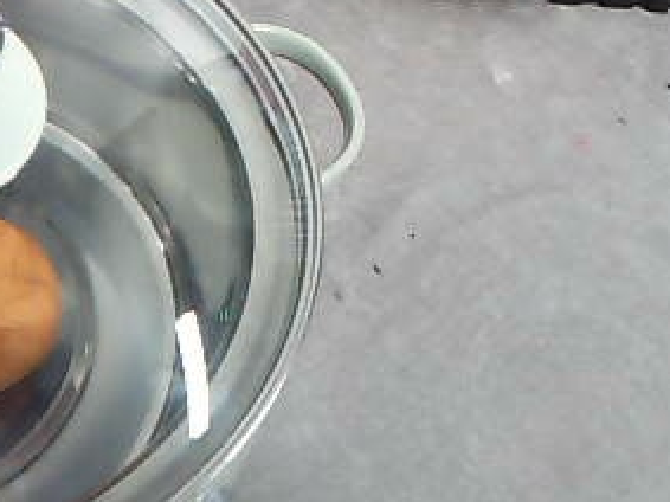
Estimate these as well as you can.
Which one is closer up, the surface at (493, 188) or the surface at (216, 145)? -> the surface at (216, 145)
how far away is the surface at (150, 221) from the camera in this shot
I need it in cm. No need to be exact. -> 42cm
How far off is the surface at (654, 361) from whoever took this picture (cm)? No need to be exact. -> 51cm
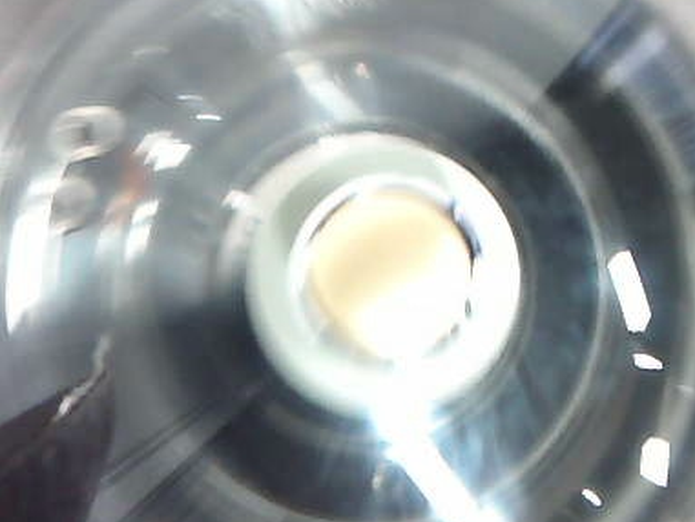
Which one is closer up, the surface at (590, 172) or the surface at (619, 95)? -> the surface at (619, 95)
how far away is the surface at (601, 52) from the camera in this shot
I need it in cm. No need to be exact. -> 27cm
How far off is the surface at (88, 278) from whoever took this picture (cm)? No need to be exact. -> 28cm
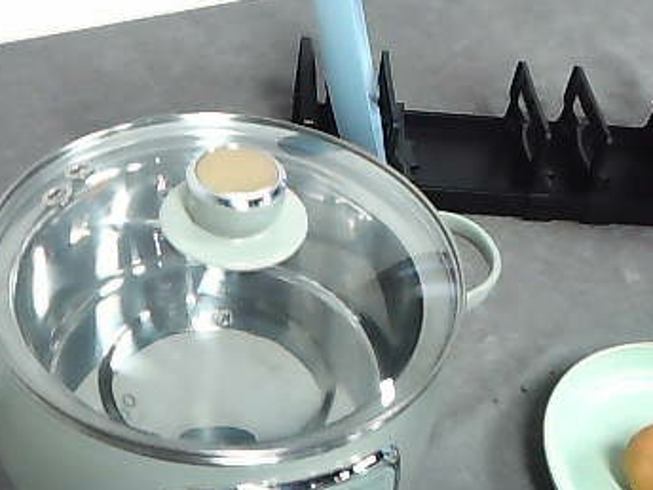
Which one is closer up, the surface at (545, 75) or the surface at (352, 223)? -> the surface at (352, 223)
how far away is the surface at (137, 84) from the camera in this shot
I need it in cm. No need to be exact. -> 79cm
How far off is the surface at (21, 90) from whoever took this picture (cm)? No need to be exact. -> 76cm
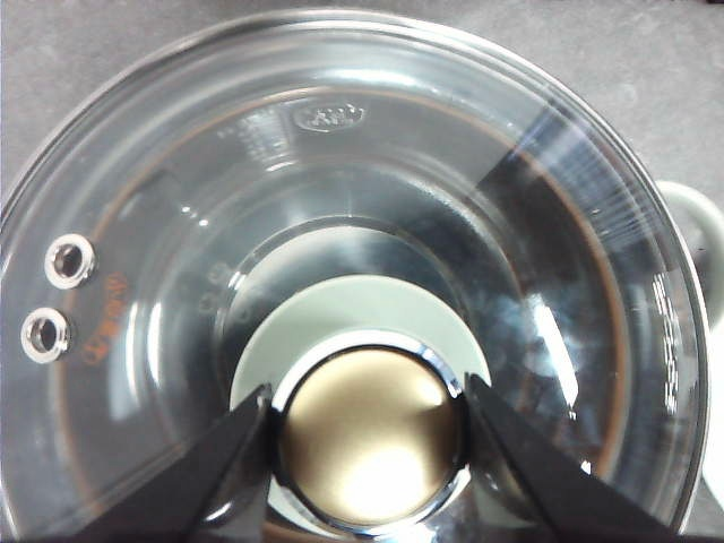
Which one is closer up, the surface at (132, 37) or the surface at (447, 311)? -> the surface at (447, 311)
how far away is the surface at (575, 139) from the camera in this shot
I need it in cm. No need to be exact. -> 18cm
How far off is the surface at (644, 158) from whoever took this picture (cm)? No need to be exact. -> 33cm
